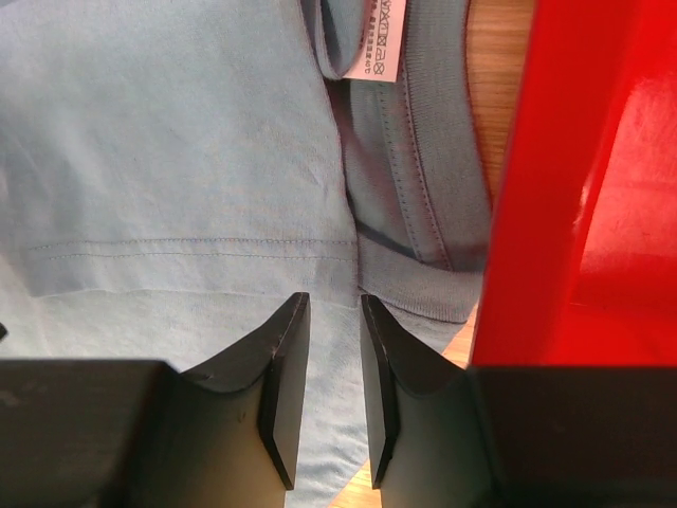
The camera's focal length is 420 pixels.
Please find the distance between the small white tag and the gripper's fingertips. Reply in plain English. -> Something like 3.2in.
